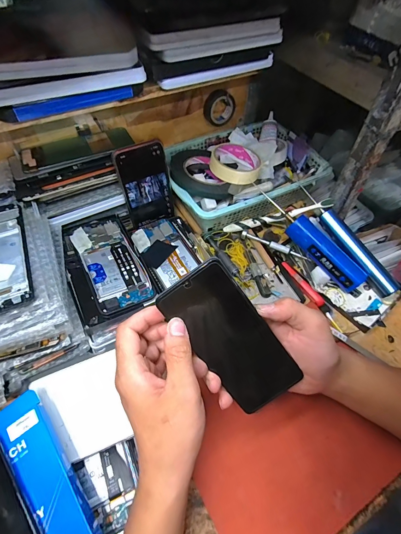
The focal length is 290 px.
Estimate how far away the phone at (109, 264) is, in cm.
41.5
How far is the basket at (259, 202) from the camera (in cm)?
53.6
